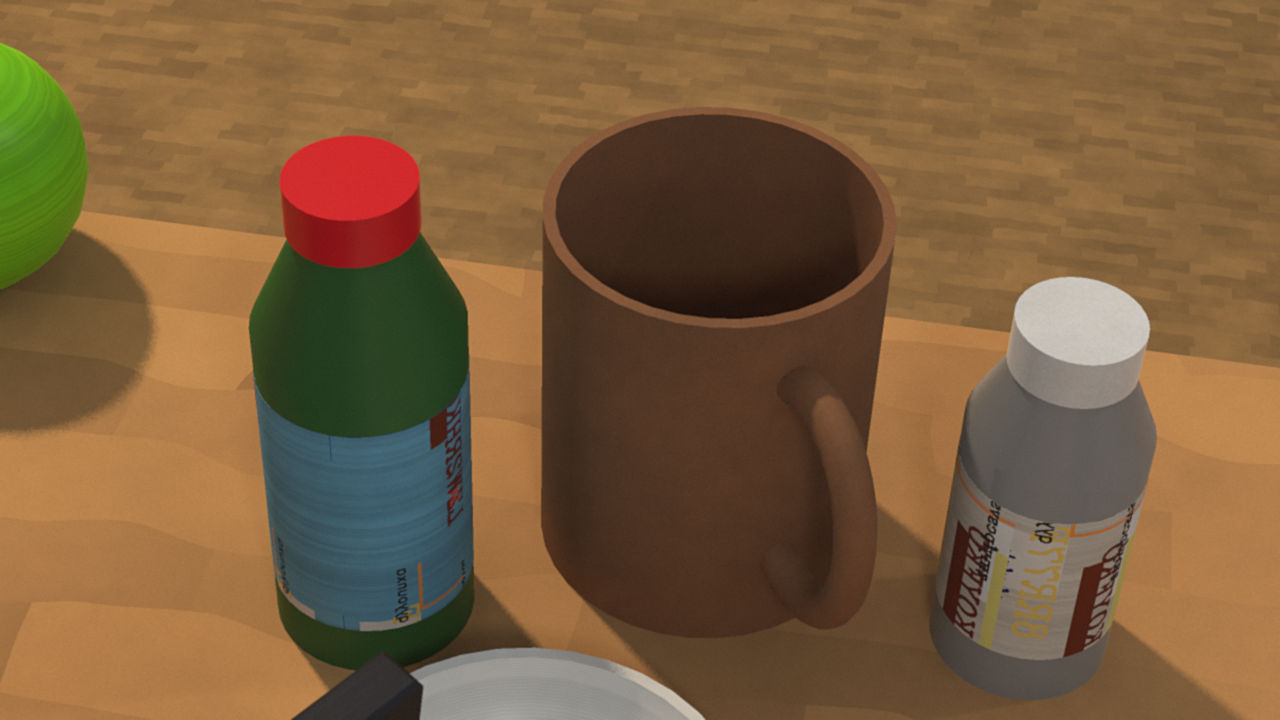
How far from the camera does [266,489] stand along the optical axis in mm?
560

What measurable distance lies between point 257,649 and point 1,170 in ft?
0.507

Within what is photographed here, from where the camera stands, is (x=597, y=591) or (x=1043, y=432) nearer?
(x=1043, y=432)

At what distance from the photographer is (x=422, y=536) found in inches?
21.81

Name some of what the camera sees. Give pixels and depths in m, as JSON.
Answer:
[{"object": "bottle", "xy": [1046, 495], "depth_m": 0.533}]

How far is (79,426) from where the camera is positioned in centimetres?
64.0

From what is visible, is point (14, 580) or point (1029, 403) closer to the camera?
point (1029, 403)

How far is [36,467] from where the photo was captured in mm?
628

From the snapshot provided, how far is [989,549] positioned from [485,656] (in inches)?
4.73

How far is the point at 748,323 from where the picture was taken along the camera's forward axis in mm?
523

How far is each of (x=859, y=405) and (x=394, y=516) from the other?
0.114m

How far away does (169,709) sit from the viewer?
569mm

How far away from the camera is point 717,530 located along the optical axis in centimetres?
56.5

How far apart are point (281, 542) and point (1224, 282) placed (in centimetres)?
154.7

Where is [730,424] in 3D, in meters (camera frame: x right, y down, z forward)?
(0.021, 0.015, 0.542)

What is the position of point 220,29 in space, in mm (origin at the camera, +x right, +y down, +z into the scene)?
(-395, -311, 2226)

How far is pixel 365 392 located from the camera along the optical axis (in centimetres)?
51.8

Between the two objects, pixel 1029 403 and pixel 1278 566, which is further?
pixel 1278 566
